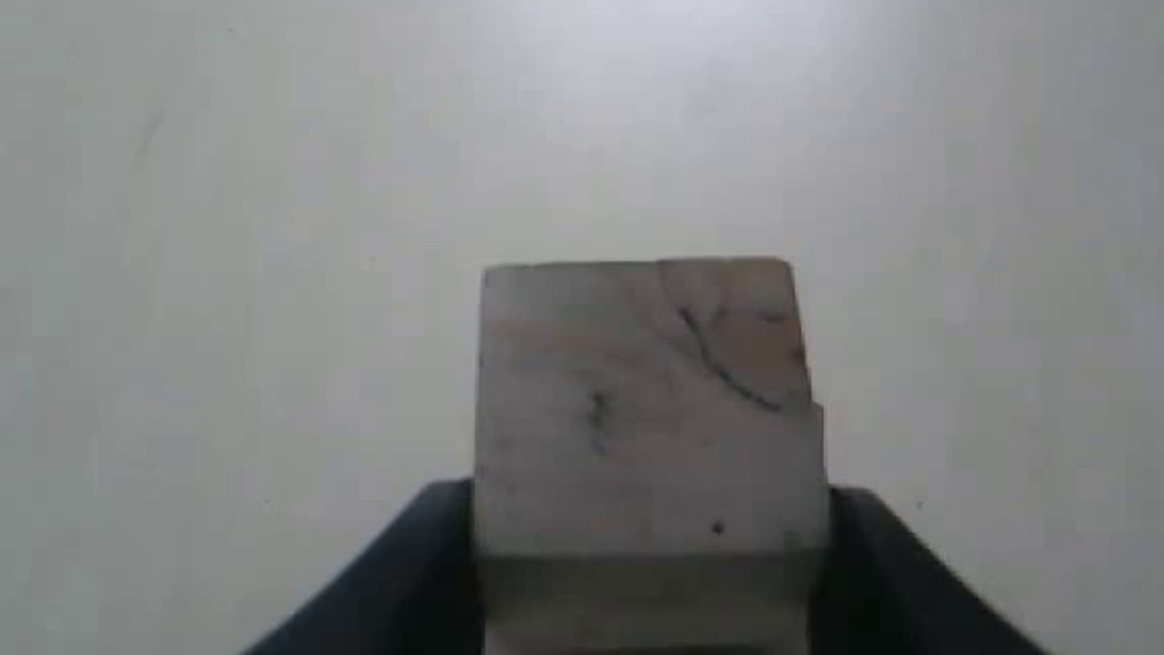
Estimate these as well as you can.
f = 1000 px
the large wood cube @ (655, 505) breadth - 3.8 cm
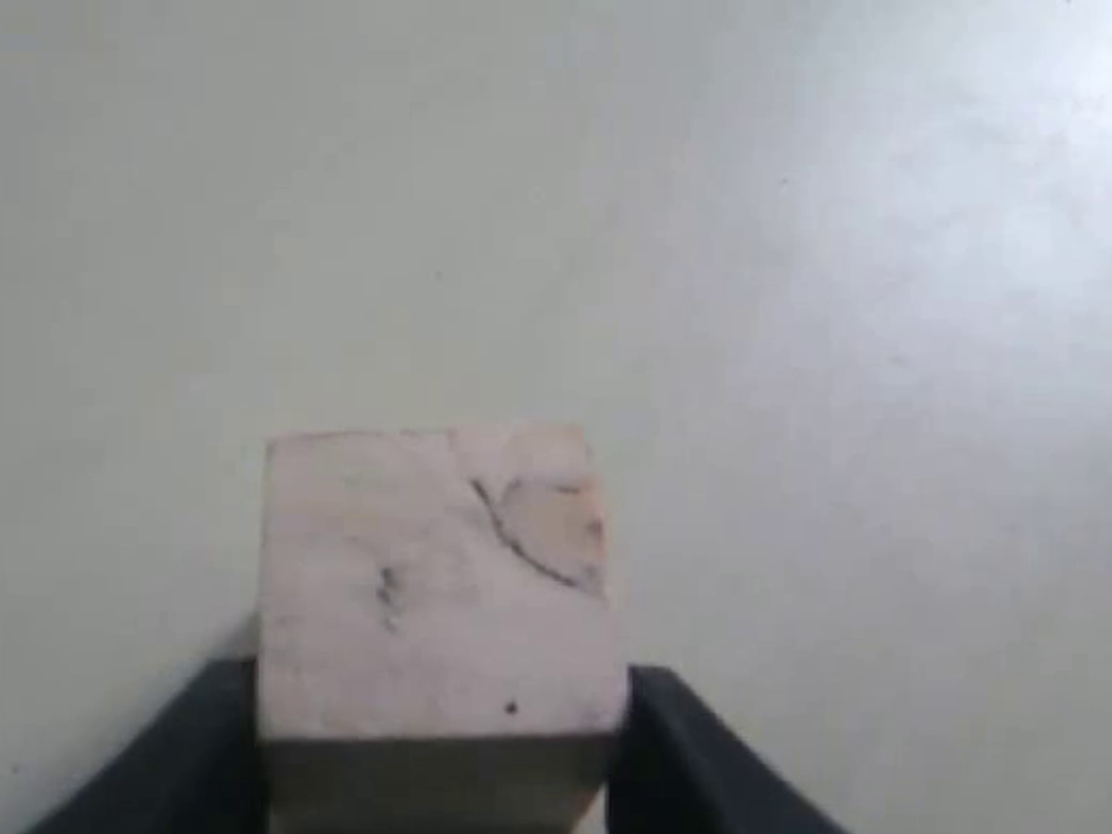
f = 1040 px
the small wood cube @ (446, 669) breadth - 3.5 cm
